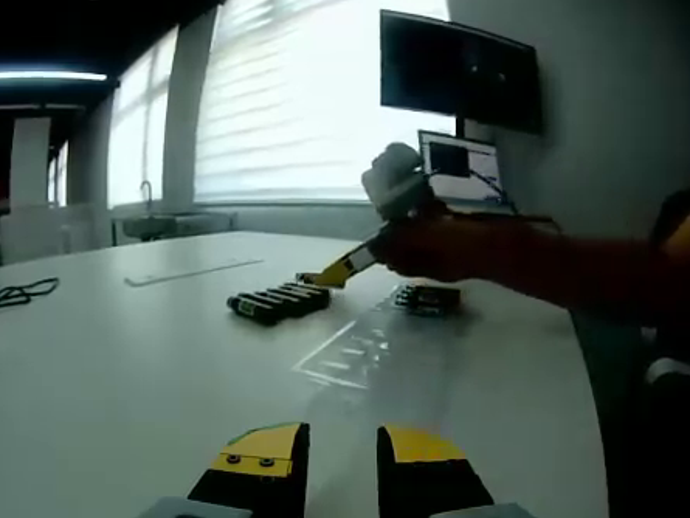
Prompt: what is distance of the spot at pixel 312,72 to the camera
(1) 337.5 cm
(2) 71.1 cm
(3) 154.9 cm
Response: (3)

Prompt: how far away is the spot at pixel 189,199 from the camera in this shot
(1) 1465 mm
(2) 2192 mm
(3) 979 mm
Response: (2)

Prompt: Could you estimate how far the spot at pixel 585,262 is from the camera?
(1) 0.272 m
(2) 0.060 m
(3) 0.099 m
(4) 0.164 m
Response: (1)

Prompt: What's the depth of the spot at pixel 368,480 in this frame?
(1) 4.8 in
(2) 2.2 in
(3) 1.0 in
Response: (1)

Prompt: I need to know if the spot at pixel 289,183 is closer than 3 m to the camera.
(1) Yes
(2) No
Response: (1)

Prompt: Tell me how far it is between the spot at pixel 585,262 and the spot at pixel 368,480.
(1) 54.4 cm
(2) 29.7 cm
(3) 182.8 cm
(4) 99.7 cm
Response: (2)

